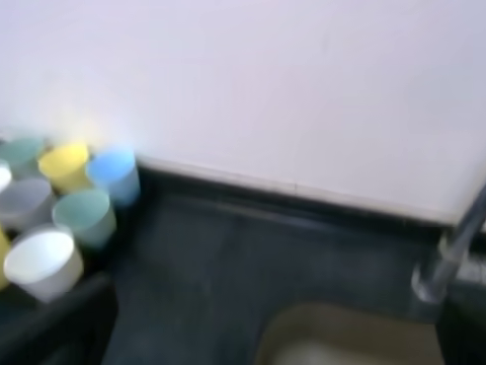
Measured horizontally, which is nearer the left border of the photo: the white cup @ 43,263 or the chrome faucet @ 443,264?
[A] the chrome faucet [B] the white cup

B

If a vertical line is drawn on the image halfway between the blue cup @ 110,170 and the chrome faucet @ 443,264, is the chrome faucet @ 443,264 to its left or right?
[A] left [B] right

B

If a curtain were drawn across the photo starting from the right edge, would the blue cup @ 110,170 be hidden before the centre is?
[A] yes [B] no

B

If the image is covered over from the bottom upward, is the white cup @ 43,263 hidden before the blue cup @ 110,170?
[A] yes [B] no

A

